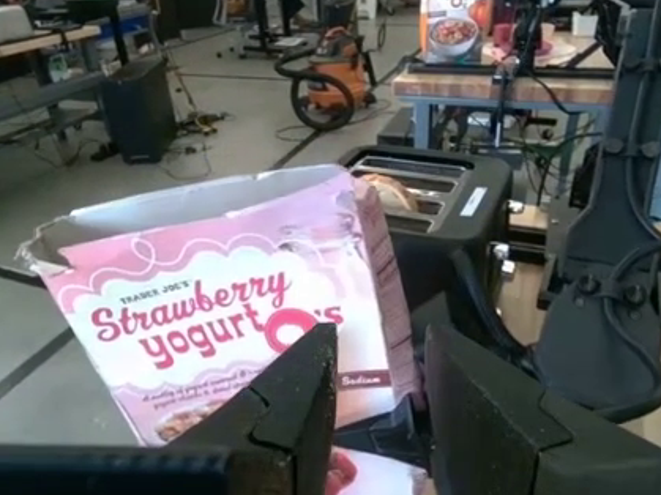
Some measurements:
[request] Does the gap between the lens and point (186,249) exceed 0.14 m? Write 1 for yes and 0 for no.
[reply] 1
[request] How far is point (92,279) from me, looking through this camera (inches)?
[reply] Approx. 9.7 in.
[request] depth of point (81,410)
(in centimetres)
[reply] Approx. 168.9 cm.
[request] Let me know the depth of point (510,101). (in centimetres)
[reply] Approx. 164.0 cm.
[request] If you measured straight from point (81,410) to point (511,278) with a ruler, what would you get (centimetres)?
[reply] Approx. 156.3 cm.
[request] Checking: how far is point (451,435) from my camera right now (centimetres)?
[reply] Approx. 8.7 cm.
